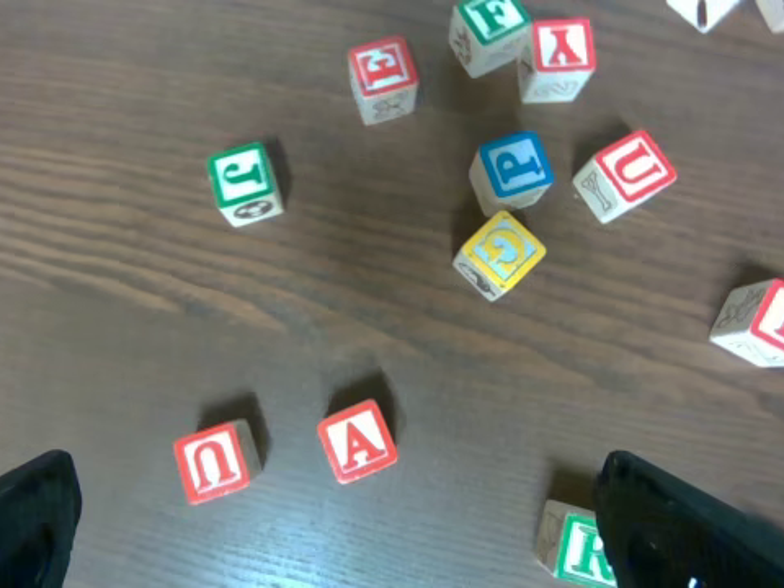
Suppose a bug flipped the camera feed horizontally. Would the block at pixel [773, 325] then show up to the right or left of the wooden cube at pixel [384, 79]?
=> left
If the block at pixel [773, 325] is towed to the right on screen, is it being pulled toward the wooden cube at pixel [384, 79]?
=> no
